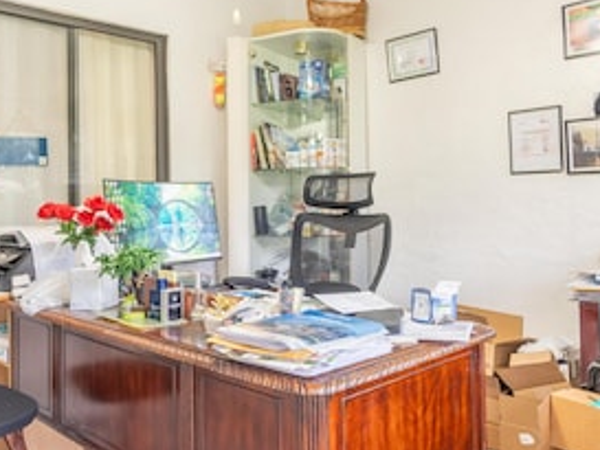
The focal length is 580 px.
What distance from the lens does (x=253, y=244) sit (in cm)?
357

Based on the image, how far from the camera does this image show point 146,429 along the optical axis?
5.05 feet

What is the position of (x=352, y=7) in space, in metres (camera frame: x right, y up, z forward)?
(0.31, 1.33, 3.51)

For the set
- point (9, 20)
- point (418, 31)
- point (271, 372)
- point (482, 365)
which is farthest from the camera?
point (418, 31)

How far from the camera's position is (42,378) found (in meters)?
1.96

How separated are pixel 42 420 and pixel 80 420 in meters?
0.26

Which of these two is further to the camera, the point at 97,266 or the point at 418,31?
the point at 418,31

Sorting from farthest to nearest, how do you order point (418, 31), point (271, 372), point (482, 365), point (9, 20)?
point (418, 31) → point (9, 20) → point (482, 365) → point (271, 372)

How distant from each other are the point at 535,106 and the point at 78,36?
2.40 meters

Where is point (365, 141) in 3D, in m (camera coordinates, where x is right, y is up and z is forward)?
(0.39, 0.53, 3.66)

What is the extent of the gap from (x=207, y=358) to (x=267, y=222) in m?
2.30

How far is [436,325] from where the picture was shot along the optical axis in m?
1.58

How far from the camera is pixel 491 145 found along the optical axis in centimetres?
314

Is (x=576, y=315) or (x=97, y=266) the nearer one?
(x=97, y=266)

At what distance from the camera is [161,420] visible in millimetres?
1486

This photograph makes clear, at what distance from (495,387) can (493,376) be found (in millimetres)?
52

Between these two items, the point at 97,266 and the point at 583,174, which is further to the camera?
the point at 583,174

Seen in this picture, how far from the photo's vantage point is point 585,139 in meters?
2.82

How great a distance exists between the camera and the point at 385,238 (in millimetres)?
2811

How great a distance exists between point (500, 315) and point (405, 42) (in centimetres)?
162

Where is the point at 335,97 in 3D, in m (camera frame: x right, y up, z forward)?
(0.20, 0.79, 3.58)

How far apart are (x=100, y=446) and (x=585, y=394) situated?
1602mm

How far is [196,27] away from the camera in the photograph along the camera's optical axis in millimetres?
3524
